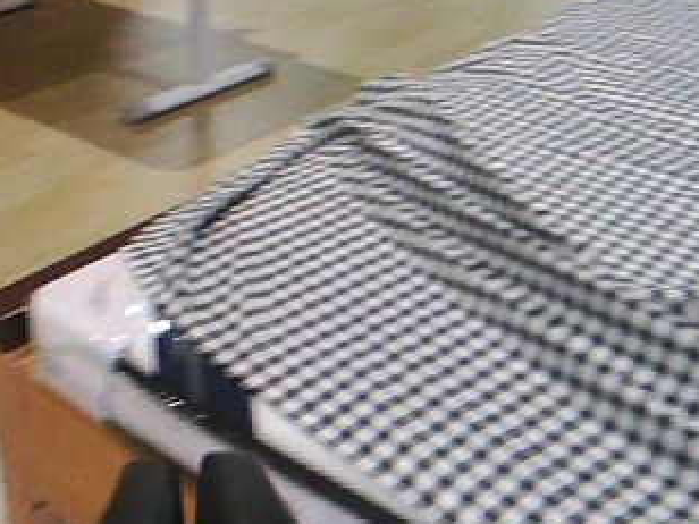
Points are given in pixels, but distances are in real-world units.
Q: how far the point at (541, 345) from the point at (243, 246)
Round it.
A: ~30 centimetres
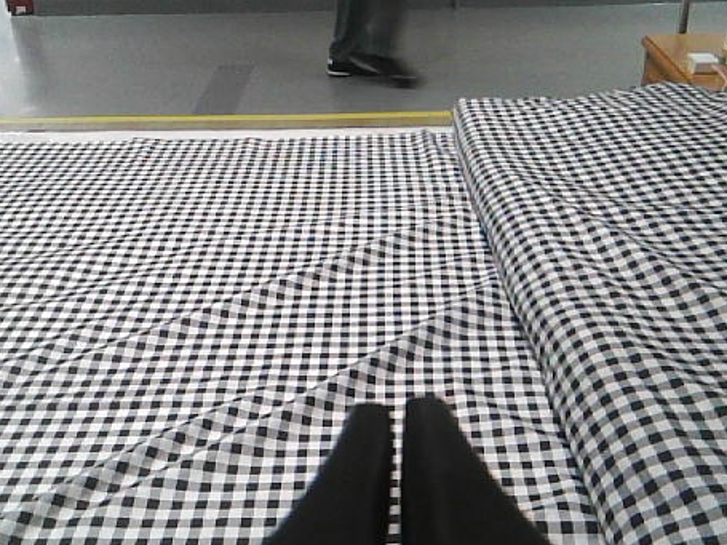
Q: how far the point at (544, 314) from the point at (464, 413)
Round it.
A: ~14 centimetres
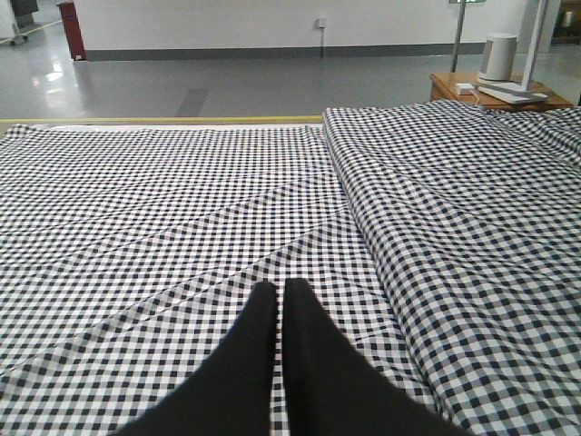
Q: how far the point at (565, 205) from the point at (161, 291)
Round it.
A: ~75 centimetres
